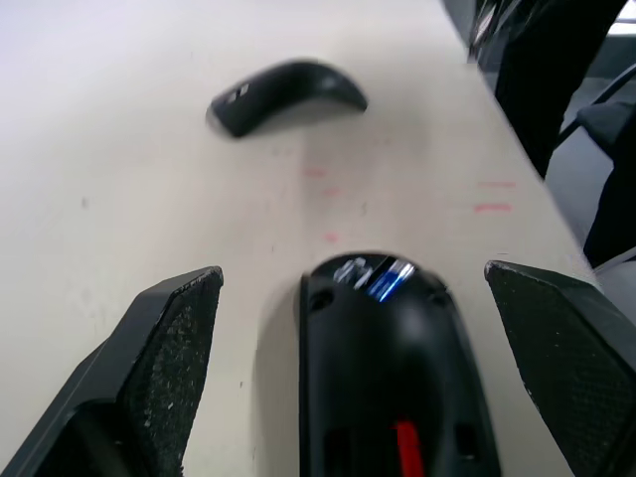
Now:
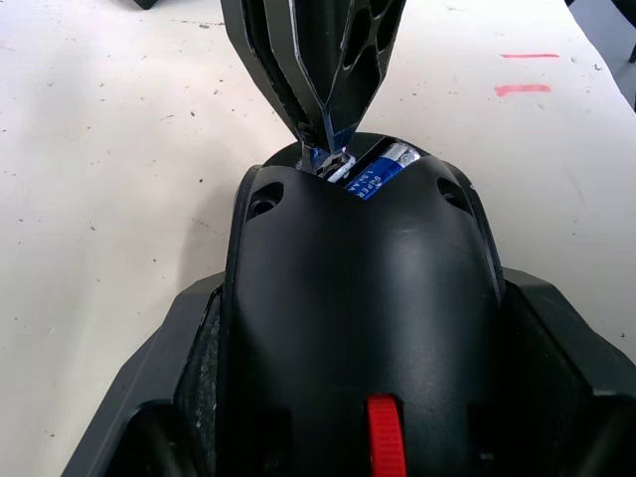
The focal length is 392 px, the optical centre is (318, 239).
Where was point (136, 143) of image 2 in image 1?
[234, 225]
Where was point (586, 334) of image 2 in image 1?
on the gripper
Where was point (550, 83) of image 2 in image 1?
[508, 202]
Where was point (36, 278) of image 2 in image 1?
hidden
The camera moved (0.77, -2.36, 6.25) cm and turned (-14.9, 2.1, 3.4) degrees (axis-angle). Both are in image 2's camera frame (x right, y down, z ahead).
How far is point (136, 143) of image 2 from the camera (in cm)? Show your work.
Same point in image 1: (234, 225)
Lens distortion: small
Without the rotation = (234, 225) rotated by (14.9, -2.1, -3.4) degrees = (211, 125)
Shift in x = 211 - 136 = 75 px
Pixels from centre = 211 - 318 = -107 px
Depth = (focal length × move right - pixels from centre × move ahead) / shift = (392 × 0.77 - (-107) × 6.25) / 75 = (301.84 - (-668.75)) / 75 = 970.59 / 75 = 12.9 cm
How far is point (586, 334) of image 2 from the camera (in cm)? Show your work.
Same point in image 1: it moves with the camera, so can't triangulate
Estimated depth ≈ 6.5 cm
